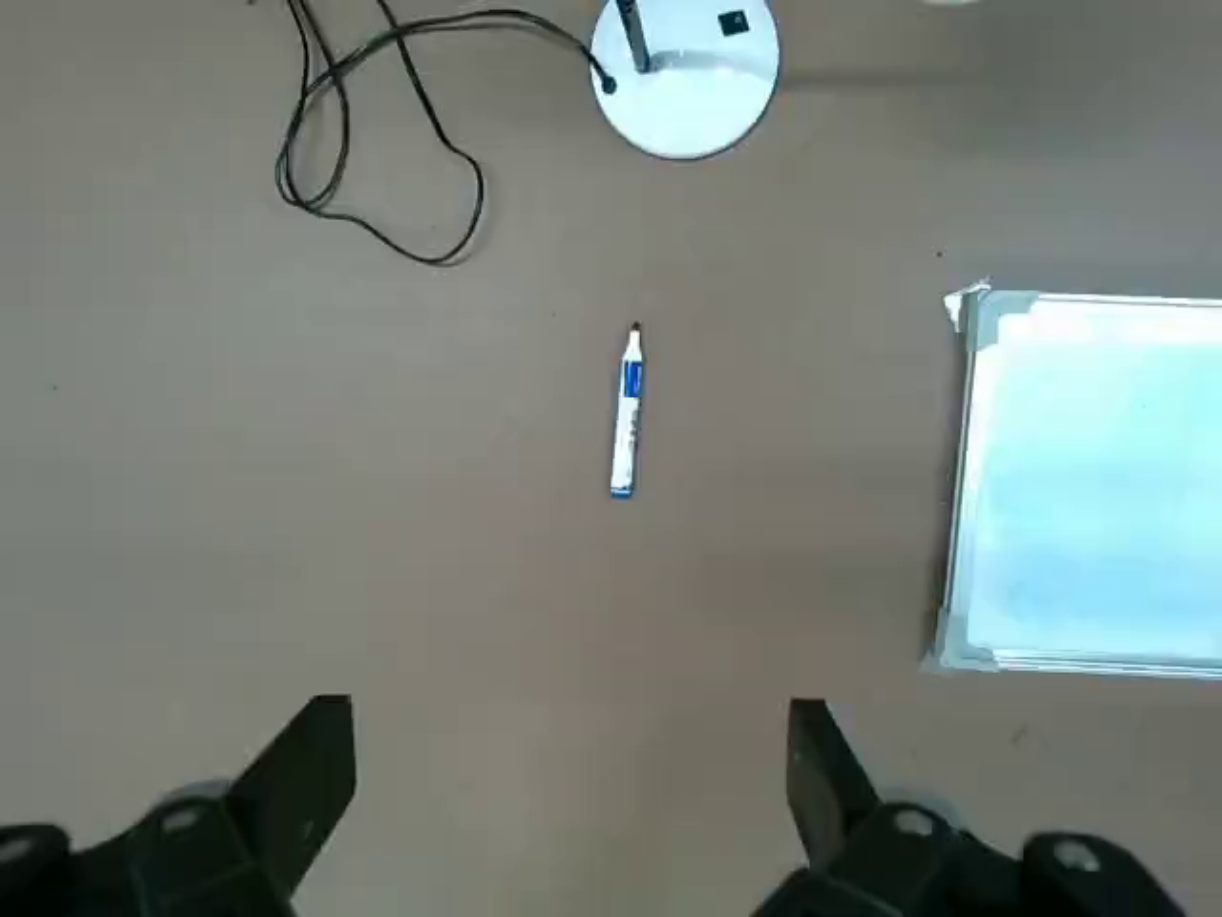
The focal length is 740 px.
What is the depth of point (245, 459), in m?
0.606
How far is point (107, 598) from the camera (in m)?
0.625
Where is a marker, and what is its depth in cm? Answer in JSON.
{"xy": [623, 411], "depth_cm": 58.2}
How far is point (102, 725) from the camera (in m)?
0.639
